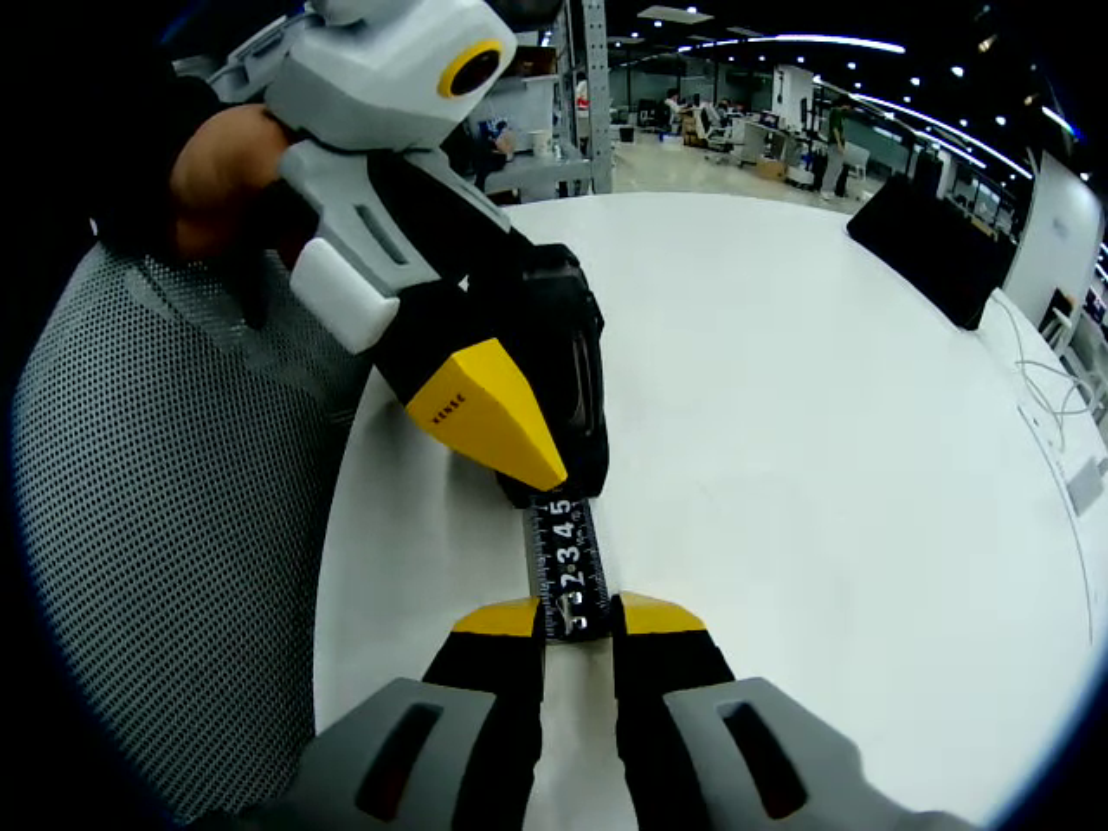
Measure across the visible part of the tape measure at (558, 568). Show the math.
Actual size ≈ 2.4 cm
Opposite edges: (532, 574), (600, 560)
Size in pixels = √((600 - 532)² + (574 - 560)²) = 69 px
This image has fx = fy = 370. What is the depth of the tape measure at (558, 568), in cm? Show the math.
Distance from the camera = focal length · actual size / size in pixels = 370 · 2.4 / 69 = 12.9 cm
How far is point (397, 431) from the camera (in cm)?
18.5
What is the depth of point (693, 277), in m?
0.261
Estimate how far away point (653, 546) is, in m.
0.137
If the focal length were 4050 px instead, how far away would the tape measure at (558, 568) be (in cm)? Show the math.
Distance from the camera = focal length · actual size / size in pixels = 4050 · 2.4 / 69 = 140.9 cm
